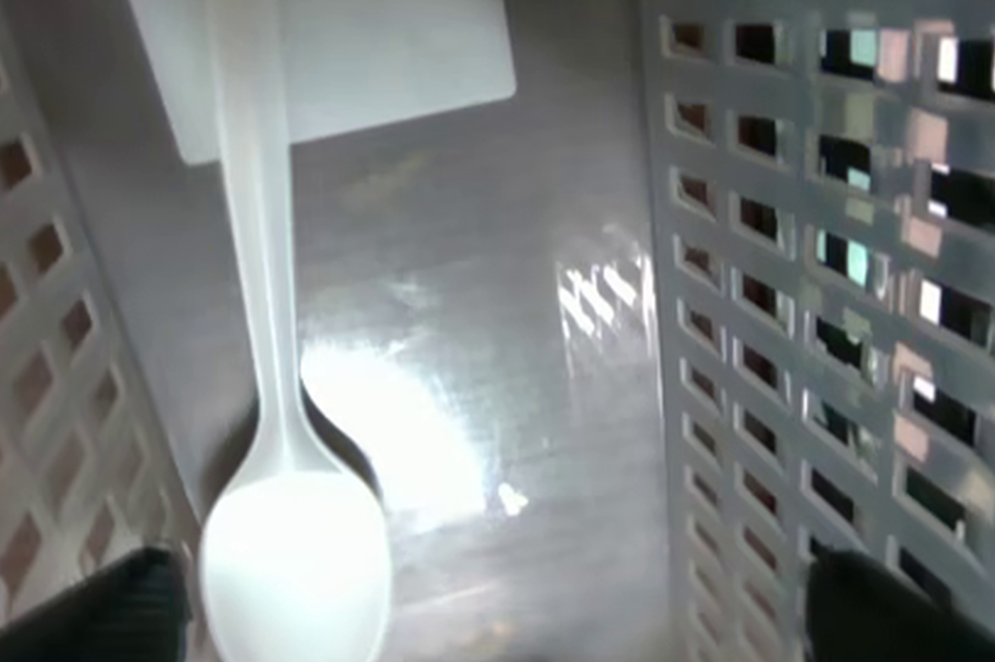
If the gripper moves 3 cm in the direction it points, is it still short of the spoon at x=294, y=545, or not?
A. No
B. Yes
B

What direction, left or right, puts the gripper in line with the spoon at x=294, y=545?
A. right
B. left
B

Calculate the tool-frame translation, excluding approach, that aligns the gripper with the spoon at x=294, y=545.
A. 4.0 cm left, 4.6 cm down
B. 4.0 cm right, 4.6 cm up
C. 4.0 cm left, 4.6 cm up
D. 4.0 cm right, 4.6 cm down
A

